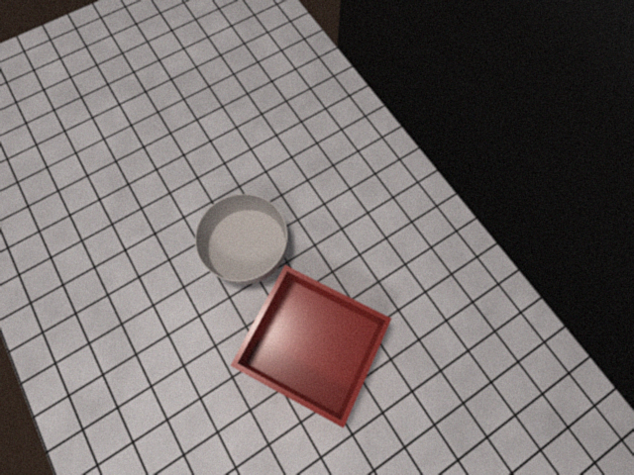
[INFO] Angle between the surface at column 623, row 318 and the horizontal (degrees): 90
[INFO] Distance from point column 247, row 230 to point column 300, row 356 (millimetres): 179
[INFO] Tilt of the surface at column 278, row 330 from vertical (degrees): 90
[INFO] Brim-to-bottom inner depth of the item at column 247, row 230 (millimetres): 42
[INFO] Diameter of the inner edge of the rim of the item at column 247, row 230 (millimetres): 110
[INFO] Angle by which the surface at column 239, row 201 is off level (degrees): 86
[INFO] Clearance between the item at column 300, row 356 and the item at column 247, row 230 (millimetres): 11
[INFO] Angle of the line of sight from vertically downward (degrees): 18
